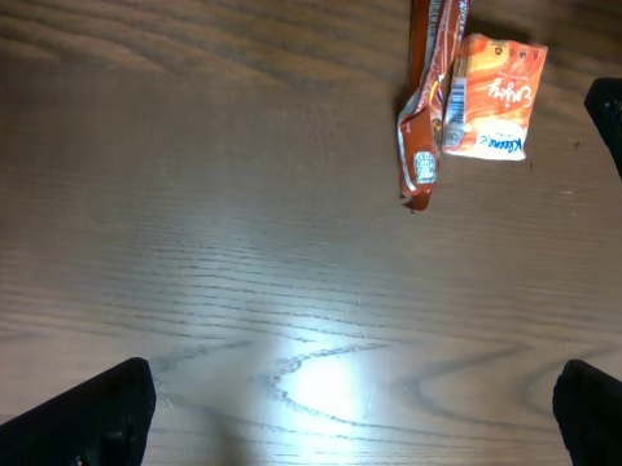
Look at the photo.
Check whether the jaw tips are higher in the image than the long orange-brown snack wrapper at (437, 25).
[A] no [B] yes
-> A
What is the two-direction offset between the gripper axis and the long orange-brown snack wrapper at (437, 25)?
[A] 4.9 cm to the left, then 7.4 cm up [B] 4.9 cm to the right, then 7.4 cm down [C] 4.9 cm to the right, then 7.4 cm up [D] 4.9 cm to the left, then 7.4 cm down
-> C
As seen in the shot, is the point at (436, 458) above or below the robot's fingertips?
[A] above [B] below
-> B
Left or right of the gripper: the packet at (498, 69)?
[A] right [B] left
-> A
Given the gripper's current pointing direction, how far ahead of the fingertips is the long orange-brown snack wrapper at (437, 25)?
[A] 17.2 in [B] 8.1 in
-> B
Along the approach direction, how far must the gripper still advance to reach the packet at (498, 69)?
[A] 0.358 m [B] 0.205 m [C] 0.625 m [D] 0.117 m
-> B
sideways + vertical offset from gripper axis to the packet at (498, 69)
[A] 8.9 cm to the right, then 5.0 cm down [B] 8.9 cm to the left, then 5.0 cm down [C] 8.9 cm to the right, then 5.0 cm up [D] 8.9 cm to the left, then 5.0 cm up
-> C
